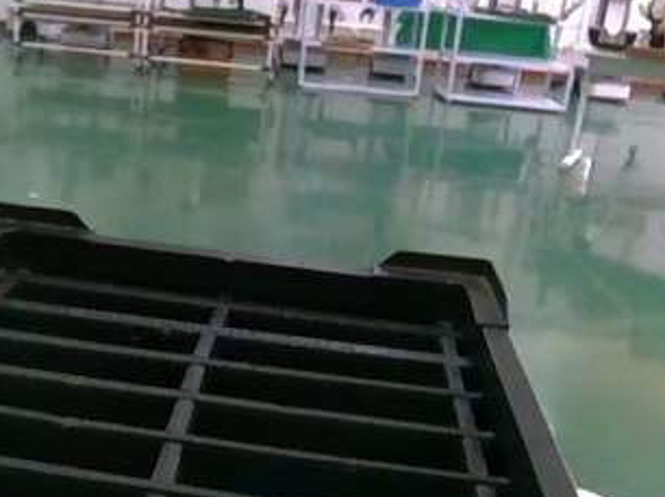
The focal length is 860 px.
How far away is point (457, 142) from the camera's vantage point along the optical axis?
5692 millimetres

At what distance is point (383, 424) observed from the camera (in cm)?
42.4

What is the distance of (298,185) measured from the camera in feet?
13.672

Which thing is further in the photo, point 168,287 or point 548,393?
point 548,393

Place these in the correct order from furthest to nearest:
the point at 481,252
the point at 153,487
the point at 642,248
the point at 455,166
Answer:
the point at 455,166 > the point at 642,248 > the point at 481,252 > the point at 153,487

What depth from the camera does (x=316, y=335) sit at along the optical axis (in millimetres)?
542

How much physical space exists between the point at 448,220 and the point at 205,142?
5.190 ft

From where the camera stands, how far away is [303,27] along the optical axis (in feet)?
20.963

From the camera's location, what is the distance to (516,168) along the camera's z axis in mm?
5147

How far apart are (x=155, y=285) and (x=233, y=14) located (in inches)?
238.60

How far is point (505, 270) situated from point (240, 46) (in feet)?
12.301

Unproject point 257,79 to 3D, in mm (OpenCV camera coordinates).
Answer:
(-596, -1333, 6650)

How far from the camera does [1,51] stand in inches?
257.29

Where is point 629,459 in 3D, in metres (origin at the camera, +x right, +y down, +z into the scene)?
(0.689, 0.495, 2.142)

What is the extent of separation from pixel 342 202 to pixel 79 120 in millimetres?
1845

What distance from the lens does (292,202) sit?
389.6 centimetres

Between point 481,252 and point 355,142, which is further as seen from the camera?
point 355,142

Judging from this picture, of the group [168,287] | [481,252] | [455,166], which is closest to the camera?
[168,287]

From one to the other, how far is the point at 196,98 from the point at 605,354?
3.965 meters

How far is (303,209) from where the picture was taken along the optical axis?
12.472 feet

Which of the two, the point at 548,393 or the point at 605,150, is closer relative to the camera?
the point at 548,393

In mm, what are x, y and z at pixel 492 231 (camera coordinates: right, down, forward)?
(682, -79, 3864)

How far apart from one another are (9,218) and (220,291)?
14.8 cm
